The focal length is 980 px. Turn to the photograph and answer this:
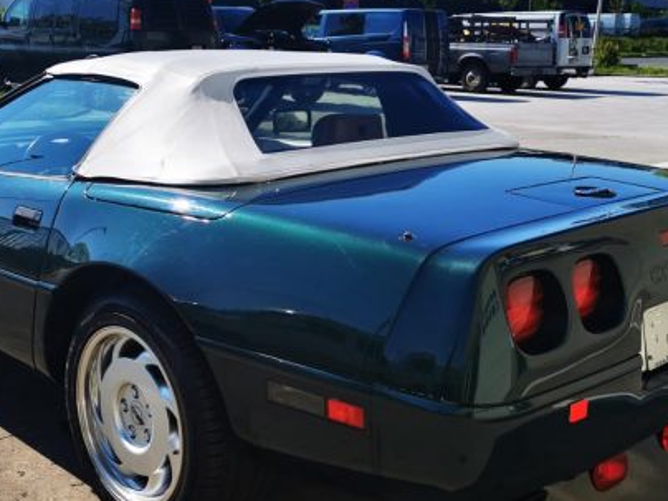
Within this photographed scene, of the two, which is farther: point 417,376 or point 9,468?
point 9,468

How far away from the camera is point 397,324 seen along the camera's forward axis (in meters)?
2.16

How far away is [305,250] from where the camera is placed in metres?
2.37

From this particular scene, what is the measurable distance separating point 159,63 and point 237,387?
4.42 ft

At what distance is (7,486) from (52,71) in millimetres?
1537

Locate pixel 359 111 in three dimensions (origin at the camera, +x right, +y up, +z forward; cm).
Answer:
(9, 49, 348)

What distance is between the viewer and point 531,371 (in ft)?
7.21

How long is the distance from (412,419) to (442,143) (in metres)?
1.56

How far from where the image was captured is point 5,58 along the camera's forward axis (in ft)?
54.9

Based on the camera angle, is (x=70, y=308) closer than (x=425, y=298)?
No

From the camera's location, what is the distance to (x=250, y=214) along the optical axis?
256cm

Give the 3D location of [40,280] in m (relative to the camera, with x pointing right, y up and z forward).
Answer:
(-0.92, -0.09, 3.02)

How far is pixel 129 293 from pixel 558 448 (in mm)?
1245

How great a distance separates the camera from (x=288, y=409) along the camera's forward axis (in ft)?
7.75

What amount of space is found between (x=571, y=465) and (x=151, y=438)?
3.89ft

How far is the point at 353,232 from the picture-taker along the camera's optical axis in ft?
7.70

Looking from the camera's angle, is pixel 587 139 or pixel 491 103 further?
pixel 491 103

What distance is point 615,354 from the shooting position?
7.90 feet

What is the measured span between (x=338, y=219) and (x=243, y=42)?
15697 mm

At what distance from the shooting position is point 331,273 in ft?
7.55

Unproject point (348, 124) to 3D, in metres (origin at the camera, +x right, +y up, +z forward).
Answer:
(0.05, 0.43, 3.35)

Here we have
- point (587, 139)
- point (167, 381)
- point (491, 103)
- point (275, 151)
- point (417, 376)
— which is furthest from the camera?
point (491, 103)

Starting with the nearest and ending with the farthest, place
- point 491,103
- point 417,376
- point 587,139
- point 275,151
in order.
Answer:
1. point 417,376
2. point 275,151
3. point 587,139
4. point 491,103
